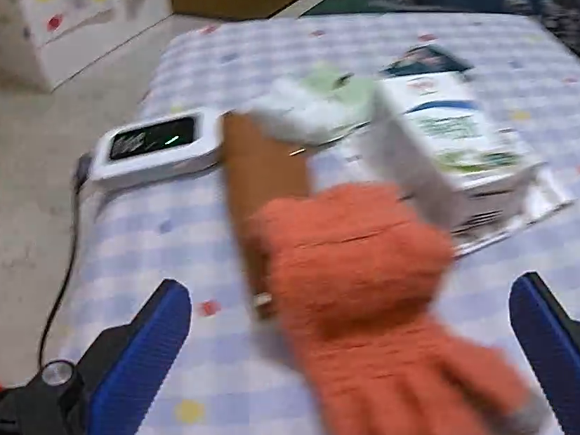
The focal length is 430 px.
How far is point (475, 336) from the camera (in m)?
0.195
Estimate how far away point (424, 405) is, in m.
0.155
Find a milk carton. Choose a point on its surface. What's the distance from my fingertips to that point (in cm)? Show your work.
Where the fingertips would meet: at (348, 283), depth ≈ 13.1 cm
Milk carton: at (469, 172), depth ≈ 22.0 cm
Ahead = object depth − fingertip depth = 22.0 − 13.1 = 8.9 cm
Right of the fingertips ≈ 6.3 cm
Down from the fingertips ≈ -3.4 cm
Distance = √(ahead² + right² + down²) = √(8.9² + 6.3² + (-3.4)²) = 11.4 cm
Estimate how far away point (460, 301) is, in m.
0.211
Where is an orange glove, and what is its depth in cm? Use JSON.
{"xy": [356, 271], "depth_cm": 17.7}
